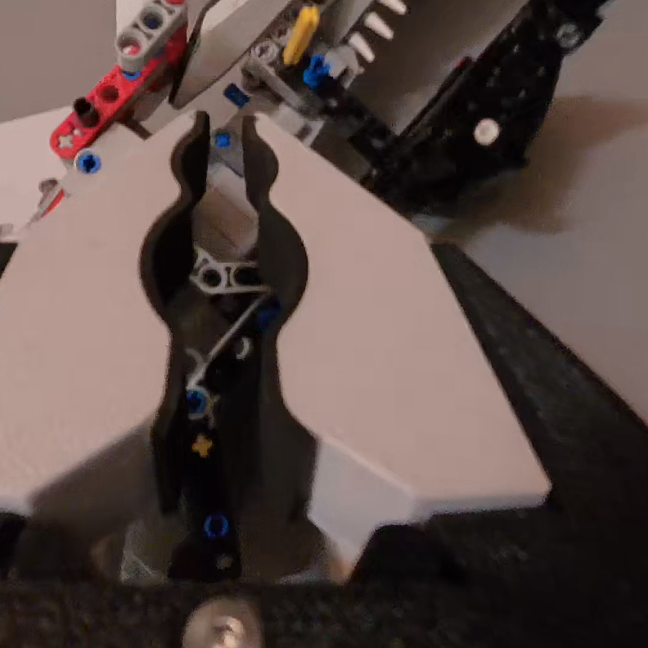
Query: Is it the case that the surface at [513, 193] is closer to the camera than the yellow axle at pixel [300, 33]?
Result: nope
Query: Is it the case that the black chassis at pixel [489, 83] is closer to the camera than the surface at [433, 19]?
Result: yep
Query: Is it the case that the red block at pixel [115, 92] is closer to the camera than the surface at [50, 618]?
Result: nope
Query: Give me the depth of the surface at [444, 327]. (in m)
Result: 0.088 m
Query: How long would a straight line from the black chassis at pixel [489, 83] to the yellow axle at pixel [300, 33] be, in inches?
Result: 1.8 in
